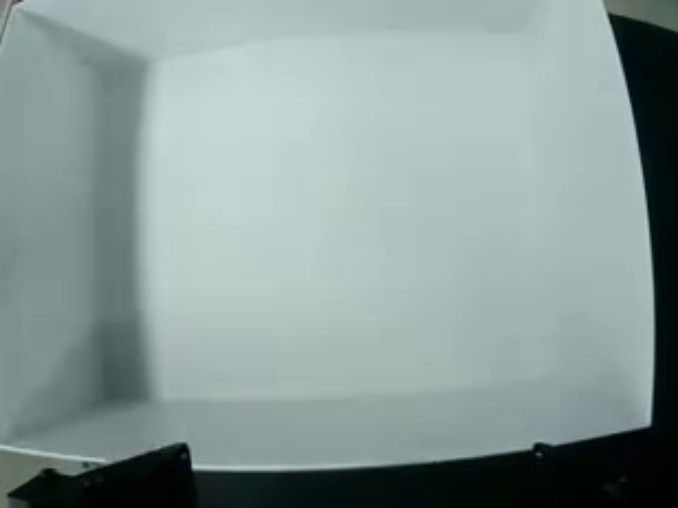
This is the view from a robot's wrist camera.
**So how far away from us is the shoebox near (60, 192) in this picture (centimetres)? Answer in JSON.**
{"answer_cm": 30.7}

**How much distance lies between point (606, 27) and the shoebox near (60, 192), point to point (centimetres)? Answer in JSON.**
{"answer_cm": 37.7}

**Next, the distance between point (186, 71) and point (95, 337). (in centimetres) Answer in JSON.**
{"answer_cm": 23.1}

